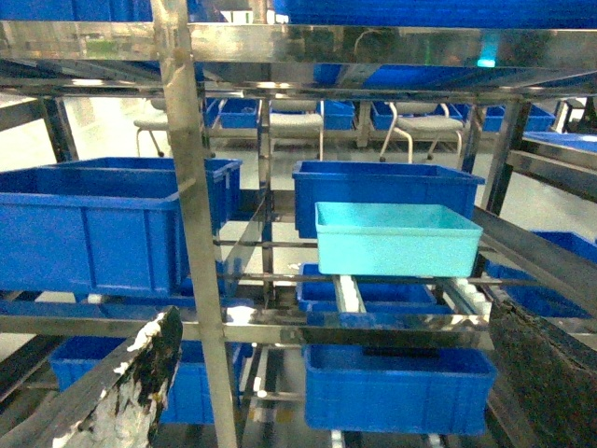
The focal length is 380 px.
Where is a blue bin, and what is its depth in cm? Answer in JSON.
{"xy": [320, 181], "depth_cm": 93.5}
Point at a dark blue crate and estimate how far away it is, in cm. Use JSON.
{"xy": [361, 389], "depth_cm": 82.4}
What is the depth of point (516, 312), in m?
0.09
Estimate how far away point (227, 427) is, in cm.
70.5
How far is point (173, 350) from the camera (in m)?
0.09
